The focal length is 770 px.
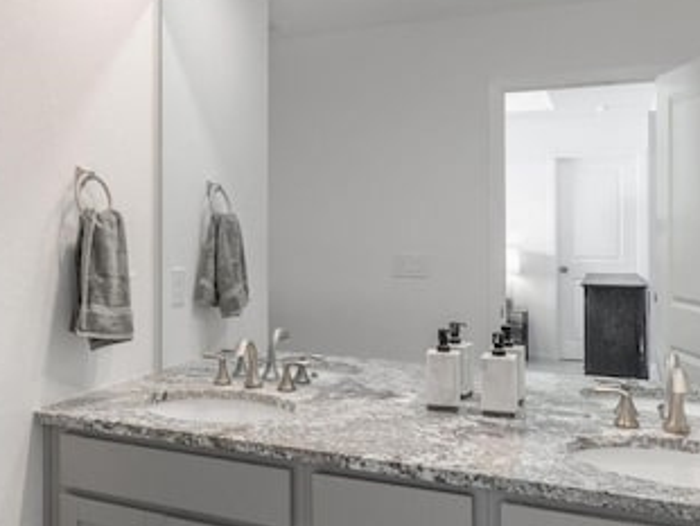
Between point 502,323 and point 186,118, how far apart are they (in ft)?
3.74

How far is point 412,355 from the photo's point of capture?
229cm

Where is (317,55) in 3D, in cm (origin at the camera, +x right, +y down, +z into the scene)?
(-10, -62, 227)

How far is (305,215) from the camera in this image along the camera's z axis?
91.3 inches

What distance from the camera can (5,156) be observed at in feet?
5.88

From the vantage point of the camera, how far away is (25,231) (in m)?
1.88

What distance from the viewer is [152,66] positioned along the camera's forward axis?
2.39m

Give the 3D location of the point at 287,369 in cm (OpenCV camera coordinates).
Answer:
(-19, 30, 225)

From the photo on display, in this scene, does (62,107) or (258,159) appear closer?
(62,107)

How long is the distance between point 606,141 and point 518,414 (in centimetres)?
72

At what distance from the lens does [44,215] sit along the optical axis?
1941 mm

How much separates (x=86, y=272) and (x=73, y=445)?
0.45 meters

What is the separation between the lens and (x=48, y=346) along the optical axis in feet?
6.53

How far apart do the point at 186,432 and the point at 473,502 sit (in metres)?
0.65

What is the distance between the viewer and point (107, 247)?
203cm

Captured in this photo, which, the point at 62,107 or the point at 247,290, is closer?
the point at 62,107

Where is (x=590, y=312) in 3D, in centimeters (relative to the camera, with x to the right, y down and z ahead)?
(61, 12, 216)

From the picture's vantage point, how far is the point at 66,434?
1.95 meters

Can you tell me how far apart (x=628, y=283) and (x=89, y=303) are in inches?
55.0

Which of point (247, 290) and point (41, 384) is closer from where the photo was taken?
point (41, 384)

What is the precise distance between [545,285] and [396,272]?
1.28 feet
